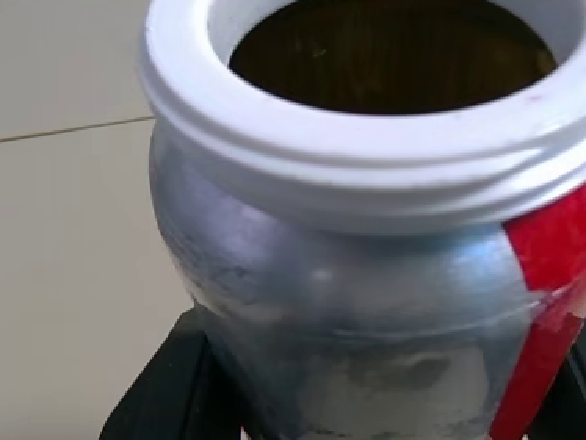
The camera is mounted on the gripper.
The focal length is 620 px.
Query: How far away from the viewer does the point at column 348, row 317 sit?
Result: Maybe 6.0 centimetres.
Query: Do you think the point at column 66, row 230 or the point at column 351, row 334 is closer to the camera?
Result: The point at column 351, row 334 is nearer.
Query: Checking: how far is the bottle near column 381, row 296 from my camera right now?
Result: Its depth is about 5.9 centimetres.
Query: How much distance separates the camera from the point at column 292, row 315?
Result: I'd estimate 6.3 centimetres.
Query: What is the direct line distance between the bottle near column 381, row 296 and the point at column 336, row 58?
Result: My estimate is 4.2 centimetres.
Query: In the actual world, the point at column 351, row 334 is how far from the point at column 348, row 317?
Result: Estimated: 0.2 centimetres.
Query: How far away does the point at column 564, row 254 sit from the point where this was shot?
Result: I'd say 6.0 centimetres.
Query: What distance separates the point at column 193, row 3 from the camera?
Result: Depth: 6.9 centimetres.
